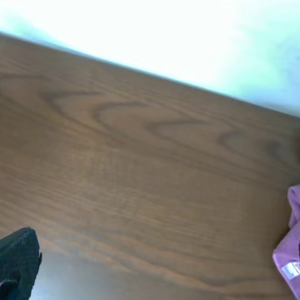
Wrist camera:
Reaching the white tag @ (288, 268) means the fingers travel 8 in right, 11 in down and 9 in forward.
